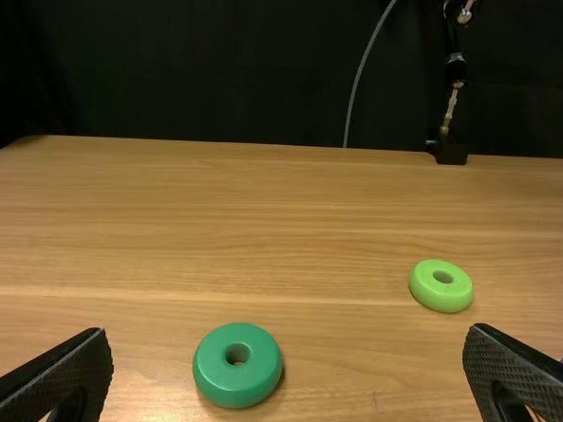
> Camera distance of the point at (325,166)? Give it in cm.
About 54.9 centimetres.
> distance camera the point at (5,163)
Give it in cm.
About 50.1 centimetres.
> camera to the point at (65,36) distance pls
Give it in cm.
About 61.7 centimetres.
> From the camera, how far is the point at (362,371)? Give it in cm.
About 25.5 centimetres.
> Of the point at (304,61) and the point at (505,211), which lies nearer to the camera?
The point at (505,211).
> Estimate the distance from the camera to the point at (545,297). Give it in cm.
About 32.9 centimetres.
